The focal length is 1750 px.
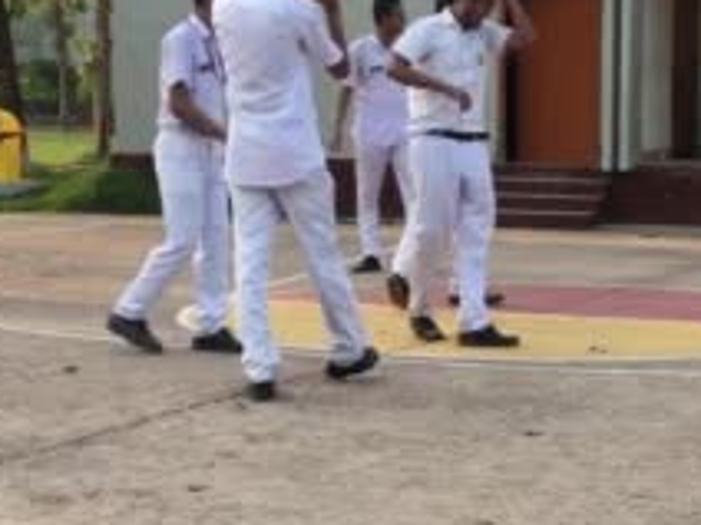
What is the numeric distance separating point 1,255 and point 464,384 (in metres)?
7.79

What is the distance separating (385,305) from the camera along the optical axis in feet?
35.3

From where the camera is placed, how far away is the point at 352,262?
13869 mm

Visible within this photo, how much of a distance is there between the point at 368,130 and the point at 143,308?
414cm

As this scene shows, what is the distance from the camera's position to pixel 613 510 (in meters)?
5.33

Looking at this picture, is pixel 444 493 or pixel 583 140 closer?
pixel 444 493

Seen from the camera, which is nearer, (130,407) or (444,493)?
(444,493)

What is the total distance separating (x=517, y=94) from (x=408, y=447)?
14199mm

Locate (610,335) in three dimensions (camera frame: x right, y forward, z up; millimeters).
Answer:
(1385, 9297, -388)

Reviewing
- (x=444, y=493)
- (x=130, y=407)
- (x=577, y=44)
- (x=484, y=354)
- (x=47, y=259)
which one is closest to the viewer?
(x=444, y=493)

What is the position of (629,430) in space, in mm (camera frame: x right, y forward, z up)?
(1047, 6516, -635)

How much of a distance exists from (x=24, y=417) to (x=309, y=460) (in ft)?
4.62

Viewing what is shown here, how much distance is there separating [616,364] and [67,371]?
2509 mm

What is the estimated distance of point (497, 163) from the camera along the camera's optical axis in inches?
790

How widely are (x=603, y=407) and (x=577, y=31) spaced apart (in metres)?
13.2

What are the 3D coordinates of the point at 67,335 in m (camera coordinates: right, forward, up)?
(-1.46, 9.44, -0.38)

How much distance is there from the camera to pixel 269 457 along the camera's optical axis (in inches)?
244

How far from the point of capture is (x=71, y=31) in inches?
2340

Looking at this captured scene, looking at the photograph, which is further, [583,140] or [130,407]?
[583,140]

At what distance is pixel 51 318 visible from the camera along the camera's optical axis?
1020cm

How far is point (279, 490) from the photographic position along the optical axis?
5703mm

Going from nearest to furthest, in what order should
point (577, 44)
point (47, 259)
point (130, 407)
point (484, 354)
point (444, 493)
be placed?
1. point (444, 493)
2. point (130, 407)
3. point (484, 354)
4. point (47, 259)
5. point (577, 44)

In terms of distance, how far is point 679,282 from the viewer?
12.3m
